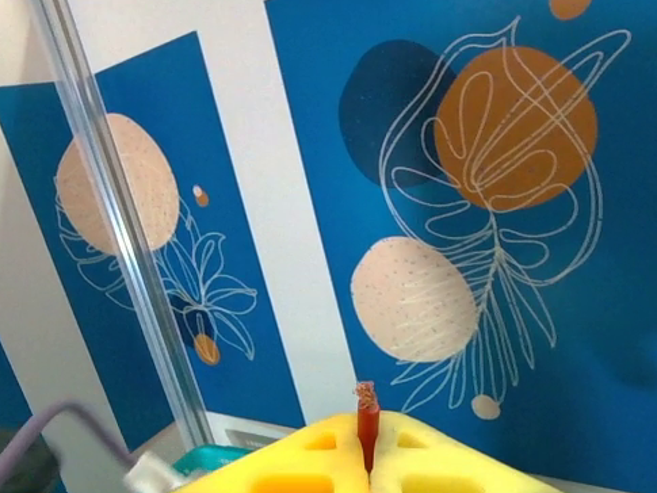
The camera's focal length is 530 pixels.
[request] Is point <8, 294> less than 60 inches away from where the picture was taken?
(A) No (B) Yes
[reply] B
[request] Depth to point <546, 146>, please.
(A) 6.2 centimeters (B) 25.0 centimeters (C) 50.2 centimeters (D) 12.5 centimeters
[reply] C
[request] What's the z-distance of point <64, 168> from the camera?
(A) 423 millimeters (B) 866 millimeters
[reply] B
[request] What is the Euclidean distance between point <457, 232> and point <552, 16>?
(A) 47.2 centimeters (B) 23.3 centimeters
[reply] B
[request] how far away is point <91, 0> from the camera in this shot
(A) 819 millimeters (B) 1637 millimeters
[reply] A
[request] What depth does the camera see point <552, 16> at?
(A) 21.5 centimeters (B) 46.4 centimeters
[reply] B
